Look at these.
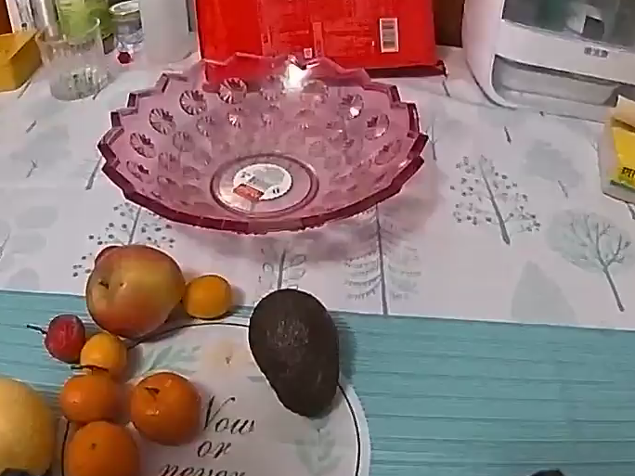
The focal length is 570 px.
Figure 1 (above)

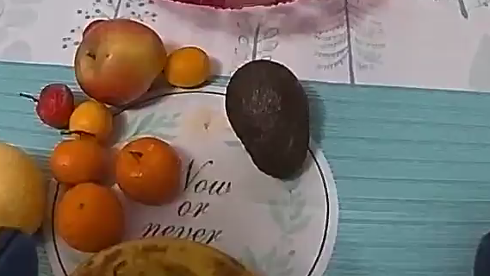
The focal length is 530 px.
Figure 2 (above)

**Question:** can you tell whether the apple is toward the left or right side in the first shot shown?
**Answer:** left

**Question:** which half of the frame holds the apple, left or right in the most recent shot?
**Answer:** left

